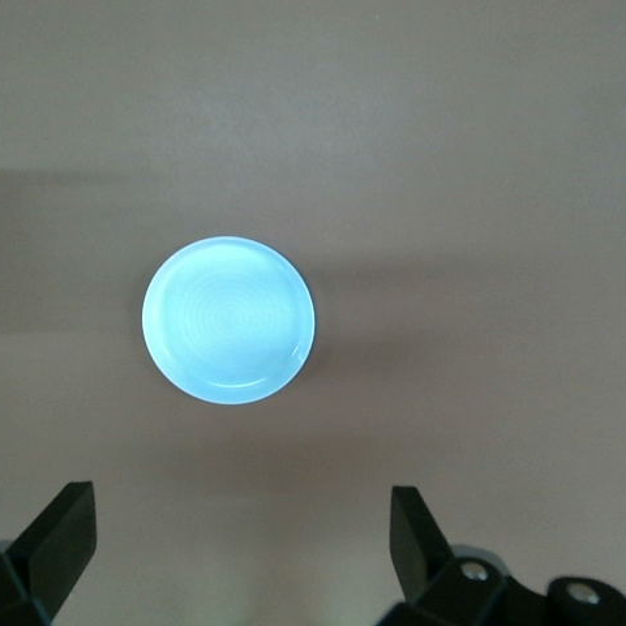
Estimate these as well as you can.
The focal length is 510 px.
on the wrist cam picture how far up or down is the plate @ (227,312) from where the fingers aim 0.7 in up
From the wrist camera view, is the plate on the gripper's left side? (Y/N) Y
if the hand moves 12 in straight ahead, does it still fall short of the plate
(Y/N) Y
